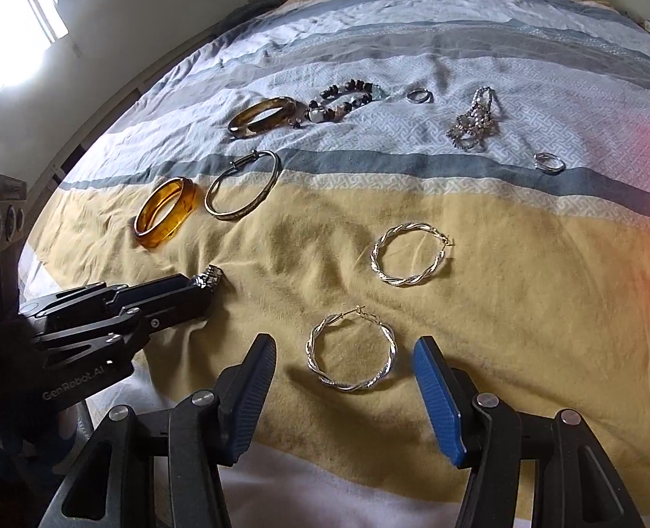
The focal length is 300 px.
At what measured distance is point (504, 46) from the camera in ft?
0.790

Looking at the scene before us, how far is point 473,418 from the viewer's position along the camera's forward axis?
6.3cm

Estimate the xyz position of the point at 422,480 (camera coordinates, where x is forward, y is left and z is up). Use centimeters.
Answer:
(9.1, -3.7, -8.5)

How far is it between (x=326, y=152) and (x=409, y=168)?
6.8cm

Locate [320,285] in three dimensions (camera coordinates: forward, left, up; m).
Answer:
(0.154, 0.002, -0.011)

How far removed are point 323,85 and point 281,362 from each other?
29.1 centimetres

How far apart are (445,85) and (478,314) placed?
0.215 meters

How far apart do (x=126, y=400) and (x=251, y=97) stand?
355 mm

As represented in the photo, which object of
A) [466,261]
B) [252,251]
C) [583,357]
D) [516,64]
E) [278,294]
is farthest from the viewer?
[516,64]

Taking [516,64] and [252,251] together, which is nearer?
[252,251]

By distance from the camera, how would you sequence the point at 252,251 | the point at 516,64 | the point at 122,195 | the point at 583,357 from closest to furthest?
the point at 583,357
the point at 252,251
the point at 516,64
the point at 122,195

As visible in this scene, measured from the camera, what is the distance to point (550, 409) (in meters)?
0.082

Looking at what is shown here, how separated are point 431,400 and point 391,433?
0.032 m

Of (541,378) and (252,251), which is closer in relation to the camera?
(541,378)

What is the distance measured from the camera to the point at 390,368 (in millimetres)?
117

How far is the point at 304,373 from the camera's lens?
126mm

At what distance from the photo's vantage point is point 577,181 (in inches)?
4.90

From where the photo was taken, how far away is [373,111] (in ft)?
0.747

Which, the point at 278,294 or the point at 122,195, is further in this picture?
the point at 122,195

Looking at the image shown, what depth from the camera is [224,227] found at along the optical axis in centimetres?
20.4

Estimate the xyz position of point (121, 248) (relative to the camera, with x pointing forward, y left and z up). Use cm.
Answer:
(24.2, 19.7, 1.5)

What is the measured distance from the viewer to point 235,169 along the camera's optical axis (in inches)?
9.68

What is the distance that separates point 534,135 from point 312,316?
188 millimetres
